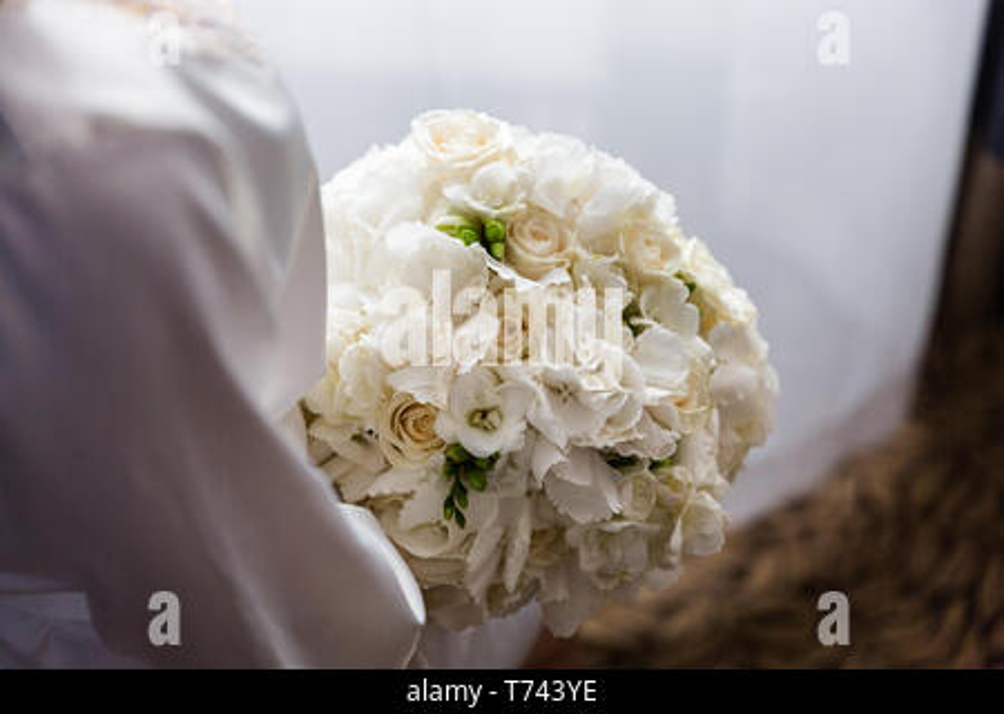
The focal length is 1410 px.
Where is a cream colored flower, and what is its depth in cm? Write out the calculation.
Location: (460, 139)
Edge pixels: (411, 134), (509, 143)
Span in the image = sqrt((509 - 411)**2 + (143 - 134)**2) = 98 px
True span ~ 5.0 cm
Distance = focal length * true span / span in the image = 1410 * 5.0 / 98 = 71.9 cm
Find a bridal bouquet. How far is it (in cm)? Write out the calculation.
Location: (529, 371)
Edge pixels: (413, 121), (628, 594)
Span in the image = sqrt((628 - 413)**2 + (594 - 121)**2) = 520 px
True span ~ 25.1 cm
Distance = focal length * true span / span in the image = 1410 * 25.1 / 520 = 68.1 cm
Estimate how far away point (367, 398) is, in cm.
66.7
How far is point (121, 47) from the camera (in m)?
0.54
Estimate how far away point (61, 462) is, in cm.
53.6
